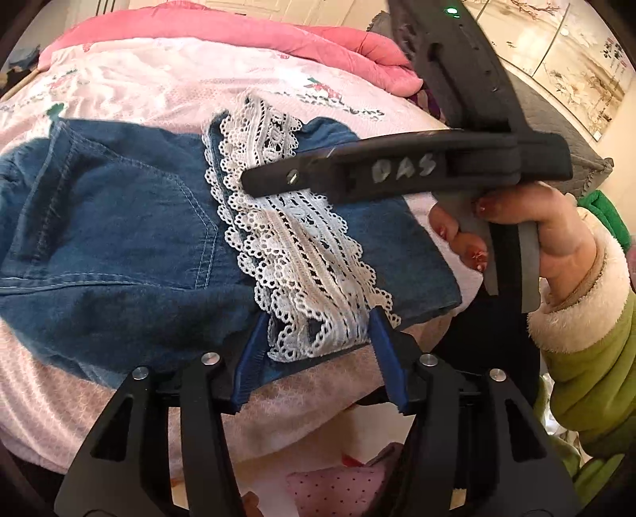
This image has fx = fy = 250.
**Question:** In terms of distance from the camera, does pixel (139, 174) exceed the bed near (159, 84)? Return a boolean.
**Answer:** False

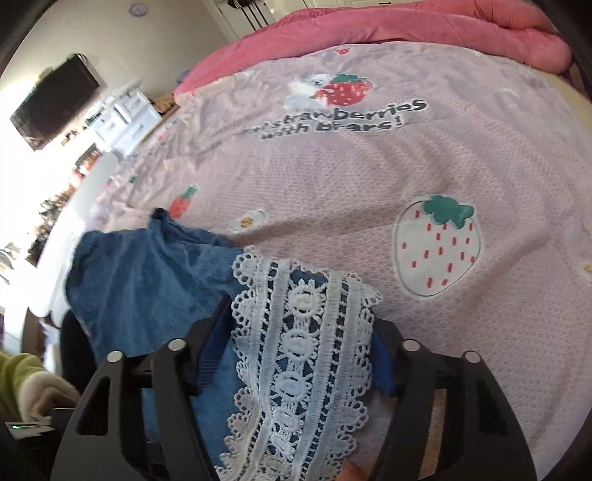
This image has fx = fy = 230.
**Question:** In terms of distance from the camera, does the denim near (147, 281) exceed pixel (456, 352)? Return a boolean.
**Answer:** True

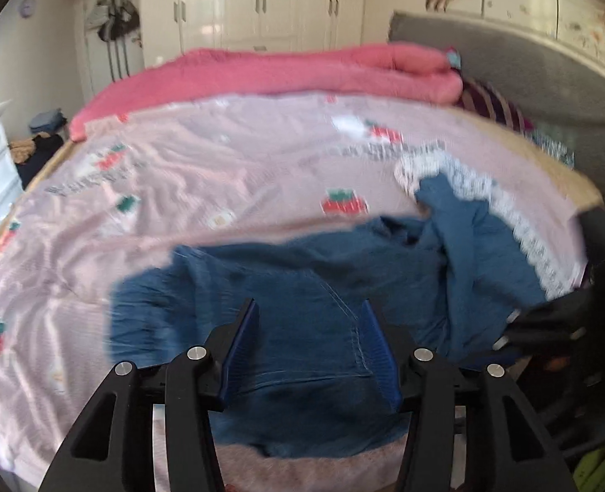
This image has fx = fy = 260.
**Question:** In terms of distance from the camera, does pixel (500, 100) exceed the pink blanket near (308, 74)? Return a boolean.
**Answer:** True

